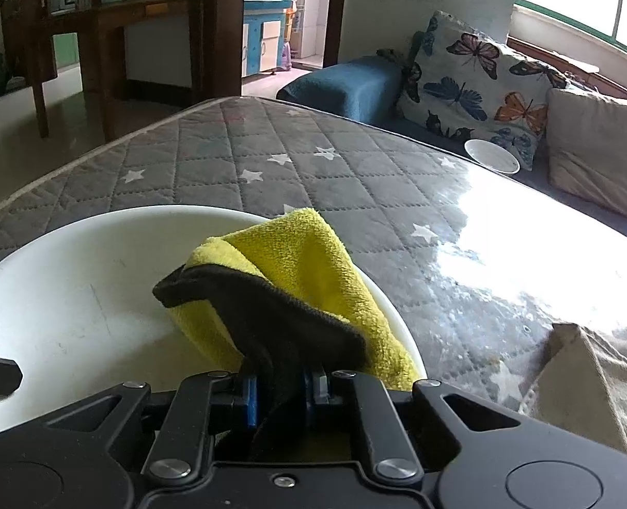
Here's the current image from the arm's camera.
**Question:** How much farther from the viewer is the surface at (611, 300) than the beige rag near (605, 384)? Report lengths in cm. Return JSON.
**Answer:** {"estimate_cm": 9.0}

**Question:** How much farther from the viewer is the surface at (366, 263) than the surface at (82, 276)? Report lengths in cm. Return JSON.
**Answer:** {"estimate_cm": 6.0}

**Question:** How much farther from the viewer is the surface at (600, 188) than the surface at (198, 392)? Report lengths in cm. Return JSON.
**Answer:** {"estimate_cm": 107.5}

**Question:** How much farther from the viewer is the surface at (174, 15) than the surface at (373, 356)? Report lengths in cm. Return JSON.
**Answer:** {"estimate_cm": 159.6}

